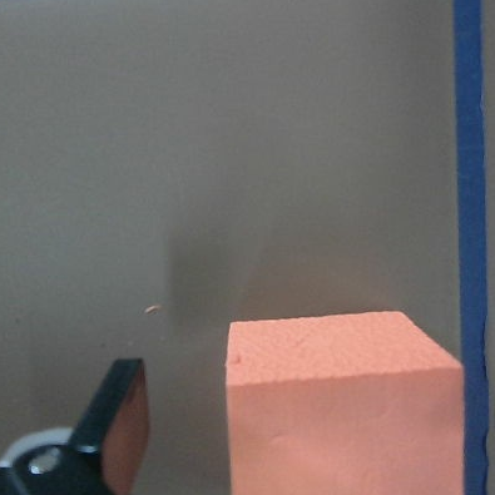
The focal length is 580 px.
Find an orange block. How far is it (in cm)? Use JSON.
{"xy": [345, 404], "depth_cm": 13.5}
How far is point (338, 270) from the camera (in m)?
0.196
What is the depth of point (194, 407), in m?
0.195
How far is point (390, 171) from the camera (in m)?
0.196
